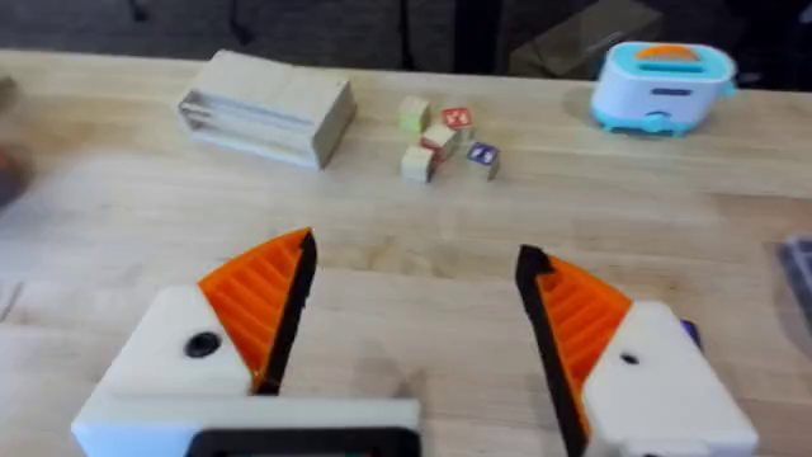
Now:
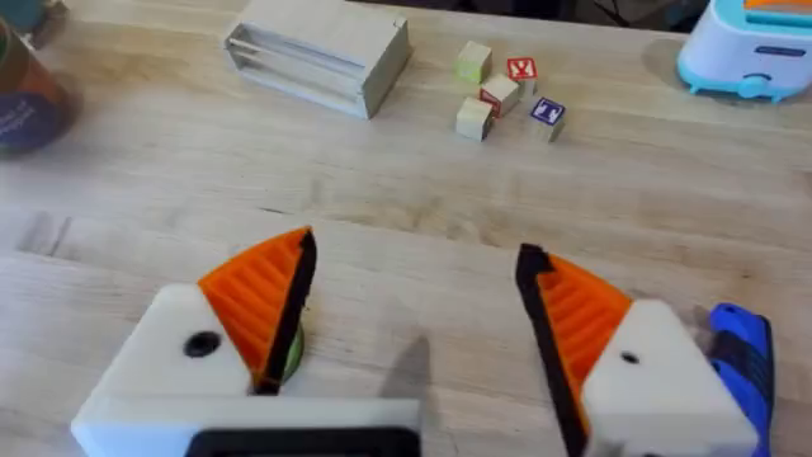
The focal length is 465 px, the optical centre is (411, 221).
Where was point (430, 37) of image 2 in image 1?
[372, 94]
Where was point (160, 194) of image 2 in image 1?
[116, 254]
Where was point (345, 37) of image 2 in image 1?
[295, 97]
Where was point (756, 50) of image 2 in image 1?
[652, 92]
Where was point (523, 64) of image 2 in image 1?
[457, 113]
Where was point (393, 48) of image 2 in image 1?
[338, 106]
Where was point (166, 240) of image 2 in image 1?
[124, 298]
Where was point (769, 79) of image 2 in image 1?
[667, 115]
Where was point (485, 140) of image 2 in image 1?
[429, 182]
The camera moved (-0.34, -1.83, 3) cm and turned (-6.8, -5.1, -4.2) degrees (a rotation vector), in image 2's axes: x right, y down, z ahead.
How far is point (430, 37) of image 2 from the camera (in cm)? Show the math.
Match in image 1: (372, 94)
Lens distortion: small
Corrected for the turn = (372, 94) rotated by (6.8, 5.1, 4.2) degrees = (425, 32)
Parallax in x = 425 - 430 = -5 px, too small to triangulate
Estimated depth ≈ 57.6 cm
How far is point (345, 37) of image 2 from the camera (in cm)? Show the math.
Match in image 1: (295, 97)
Lens distortion: small
Corrected for the turn = (295, 97) rotated by (6.8, 5.1, 4.2) degrees = (346, 31)
Parallax in y = 31 - 37 = -6 px, too small to triangulate
Estimated depth ≈ 51.3 cm
